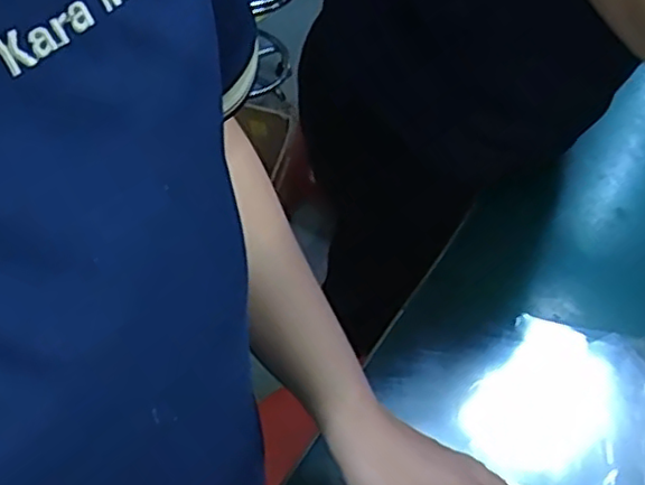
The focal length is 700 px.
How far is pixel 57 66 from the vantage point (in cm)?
17.4

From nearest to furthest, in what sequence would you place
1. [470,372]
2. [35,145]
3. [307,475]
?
[35,145] < [307,475] < [470,372]

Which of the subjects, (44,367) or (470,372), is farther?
(470,372)

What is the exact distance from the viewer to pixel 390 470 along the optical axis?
0.424 m

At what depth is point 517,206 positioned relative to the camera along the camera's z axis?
0.841m

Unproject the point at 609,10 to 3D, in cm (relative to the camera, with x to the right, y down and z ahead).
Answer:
(17.1, -13.8, 41.3)

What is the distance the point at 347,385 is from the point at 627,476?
0.270 meters

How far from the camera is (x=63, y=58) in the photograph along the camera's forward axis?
174 mm

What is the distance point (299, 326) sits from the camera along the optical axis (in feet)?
1.414

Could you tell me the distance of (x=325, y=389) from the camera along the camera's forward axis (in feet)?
1.408

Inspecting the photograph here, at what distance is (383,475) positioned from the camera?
0.423 metres

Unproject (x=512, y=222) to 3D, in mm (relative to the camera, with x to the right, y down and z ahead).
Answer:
(237, -26, 879)

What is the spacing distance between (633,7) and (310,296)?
0.253 meters

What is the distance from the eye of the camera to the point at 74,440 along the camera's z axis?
0.605ft

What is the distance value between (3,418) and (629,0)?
0.381 meters

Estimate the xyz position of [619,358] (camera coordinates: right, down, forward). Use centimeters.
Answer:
(25.6, 10.0, 61.3)

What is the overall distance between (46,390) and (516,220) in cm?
77.2

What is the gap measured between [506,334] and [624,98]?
0.426 meters

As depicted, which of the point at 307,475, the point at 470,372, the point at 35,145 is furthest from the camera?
the point at 470,372

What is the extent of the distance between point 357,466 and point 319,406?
0.136ft

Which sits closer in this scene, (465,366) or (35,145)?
(35,145)

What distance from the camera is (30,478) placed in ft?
0.586

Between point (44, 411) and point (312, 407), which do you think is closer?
point (44, 411)
